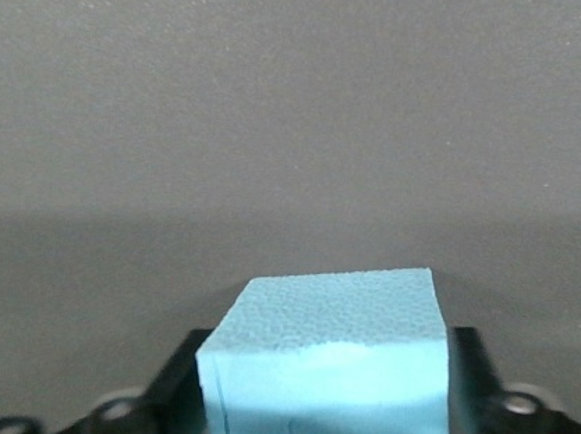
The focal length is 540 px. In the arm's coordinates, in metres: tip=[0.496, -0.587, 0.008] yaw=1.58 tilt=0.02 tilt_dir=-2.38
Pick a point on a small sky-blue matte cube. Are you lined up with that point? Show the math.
Small sky-blue matte cube: pixel (326, 388)
Spot straight below the gripper: (335, 373)
Gap right in the image ≈ 0.000 m
Gap up in the image ≈ 0.012 m (as if seen from straight overhead; perspective puts the point's pixel below the landing spot)
Image right, in the arm's axes = (cos(yaw), sin(yaw)) = (cos(1.58), sin(1.58)) = (-0.009, 1.000)
Image up, in the arm's axes = (-sin(yaw), cos(yaw)) = (-1.000, -0.009)
Move = gap right × image right + gap up × image up = 0.000 × (-0.009, 1.000) + 0.012 × (-1.000, -0.009) = (-0.012, 0.000) m
New position = tip + move = (0.496, -0.587) + (-0.012, 0.000) = (0.484, -0.587) m
Length of the move = √((-0.012)² + 0.000²) = 0.012 m
Lined up (within 0.02 m)? 0.012 < 0.02, so yes
